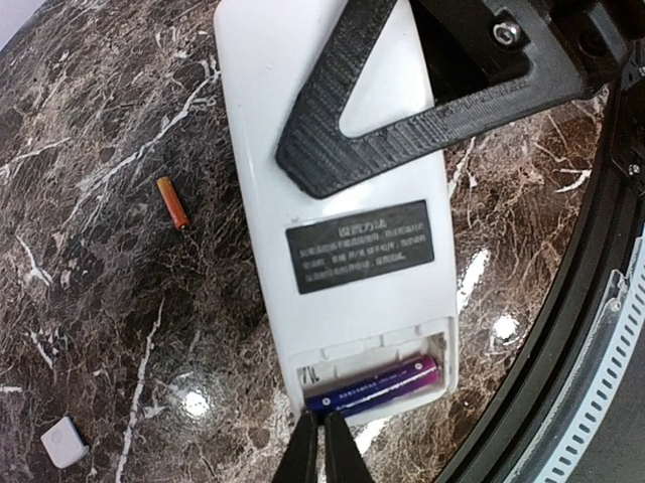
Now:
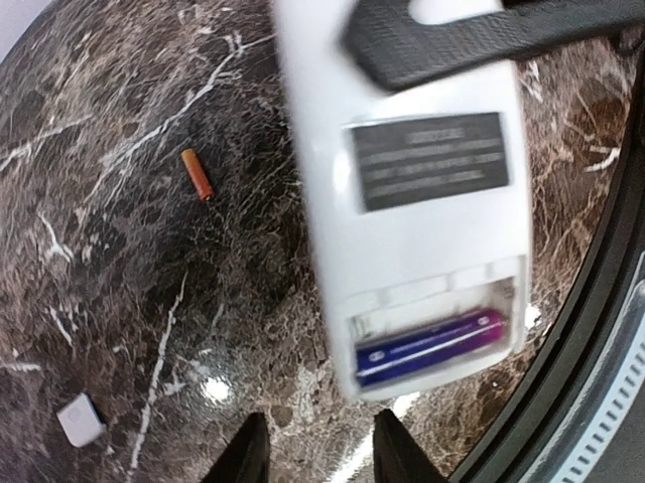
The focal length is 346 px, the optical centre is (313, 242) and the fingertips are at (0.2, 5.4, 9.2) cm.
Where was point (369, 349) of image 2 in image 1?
[316, 397]
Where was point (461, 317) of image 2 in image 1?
[401, 363]
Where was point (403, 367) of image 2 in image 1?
[350, 410]
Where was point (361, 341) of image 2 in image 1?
[310, 388]
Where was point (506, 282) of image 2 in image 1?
[438, 335]
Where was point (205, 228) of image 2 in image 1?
[180, 256]
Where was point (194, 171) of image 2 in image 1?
[169, 199]
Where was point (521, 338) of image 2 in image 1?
[453, 381]
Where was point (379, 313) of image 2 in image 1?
[325, 364]
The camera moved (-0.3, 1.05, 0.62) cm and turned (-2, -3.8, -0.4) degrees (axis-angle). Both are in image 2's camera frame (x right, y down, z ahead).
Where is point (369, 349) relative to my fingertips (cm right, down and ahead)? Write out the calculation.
In image 1: (316, 397)
Lens distortion: too large to triangulate
Estimated depth ≈ 7.7 cm
Right of the camera = (x - centre x) * depth / focal length = (369 - 313) * 7.7 / 346 = 1.2 cm
Down from the camera = (y - centre y) * depth / focal length = (349 - 242) * 7.7 / 346 = 2.4 cm
From the fingertips = (right, down, depth) - fingertips = (1.2, 2.4, 7.7) - (0.2, 5.4, 9.2) = (1.0, -3.0, -1.5) cm
Between the fingers? no
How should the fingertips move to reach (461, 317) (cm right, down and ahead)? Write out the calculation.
In image 1: (401, 363)
Lens distortion: too large to triangulate
Estimated depth ≈ 8.1 cm
Right of the camera ≈ 3.7 cm
Down from the camera ≈ 1.9 cm
From the fingertips = (right, down, depth) - fingertips = (3.7, 1.9, 8.1) - (0.2, 5.4, 9.2) = (3.5, -3.5, -1.1) cm
Between the fingers? no
